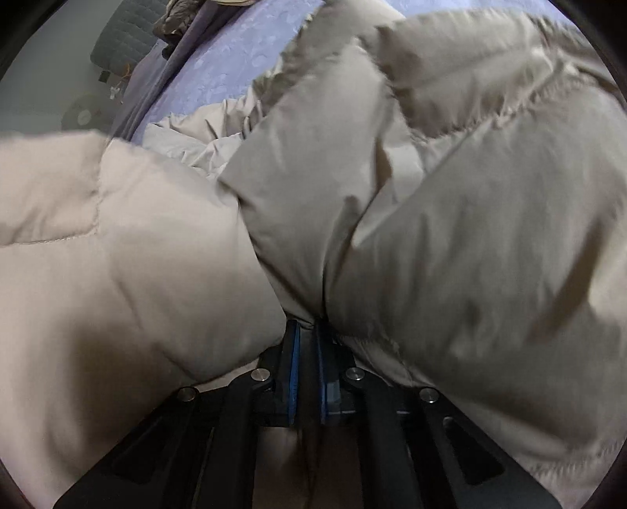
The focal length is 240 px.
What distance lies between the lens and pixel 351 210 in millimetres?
93

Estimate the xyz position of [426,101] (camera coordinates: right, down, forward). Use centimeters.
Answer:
(6.0, -8.2, 8.8)

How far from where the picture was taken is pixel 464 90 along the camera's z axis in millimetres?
77

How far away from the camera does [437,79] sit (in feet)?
0.269

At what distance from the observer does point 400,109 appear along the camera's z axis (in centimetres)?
9.6

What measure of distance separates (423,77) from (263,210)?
0.359ft

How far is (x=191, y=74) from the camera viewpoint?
1.065 feet

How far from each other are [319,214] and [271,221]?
20 mm

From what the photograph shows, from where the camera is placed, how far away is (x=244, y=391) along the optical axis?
6.5 centimetres

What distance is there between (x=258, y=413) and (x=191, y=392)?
2.4cm

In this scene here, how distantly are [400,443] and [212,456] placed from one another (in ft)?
0.151

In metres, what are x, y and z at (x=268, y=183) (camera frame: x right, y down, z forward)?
(-0.016, -0.035, 0.096)

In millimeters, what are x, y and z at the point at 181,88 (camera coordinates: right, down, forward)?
(-257, -366, 341)

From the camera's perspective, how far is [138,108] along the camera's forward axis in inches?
18.62

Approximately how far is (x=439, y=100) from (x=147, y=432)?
17.7 cm

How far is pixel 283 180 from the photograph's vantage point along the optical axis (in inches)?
3.76

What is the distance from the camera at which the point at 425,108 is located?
0.090 meters
